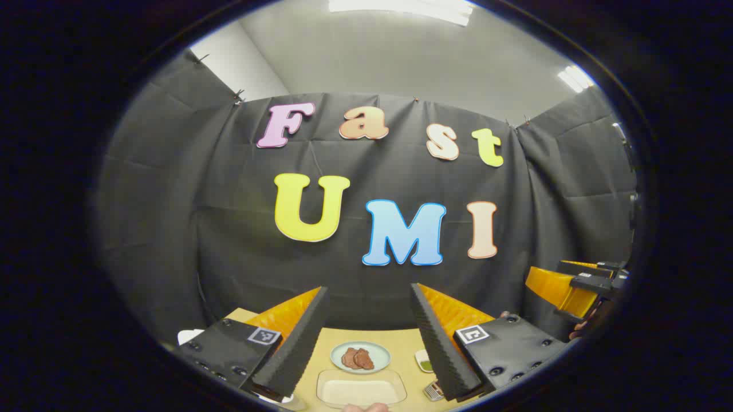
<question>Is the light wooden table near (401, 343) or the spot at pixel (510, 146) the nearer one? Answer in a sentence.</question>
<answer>The light wooden table near (401, 343) is the nearer one.</answer>
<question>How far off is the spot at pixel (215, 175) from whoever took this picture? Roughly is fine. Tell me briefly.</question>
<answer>Depth: 78 cm.</answer>
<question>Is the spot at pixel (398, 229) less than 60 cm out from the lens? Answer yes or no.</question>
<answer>No.</answer>
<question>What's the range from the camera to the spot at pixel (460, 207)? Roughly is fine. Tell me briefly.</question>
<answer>81 cm, roughly.</answer>
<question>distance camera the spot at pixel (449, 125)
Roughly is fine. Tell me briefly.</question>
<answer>Estimated at 86 cm.</answer>
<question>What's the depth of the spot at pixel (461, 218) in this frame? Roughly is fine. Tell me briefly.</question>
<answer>Close to 80 cm.</answer>
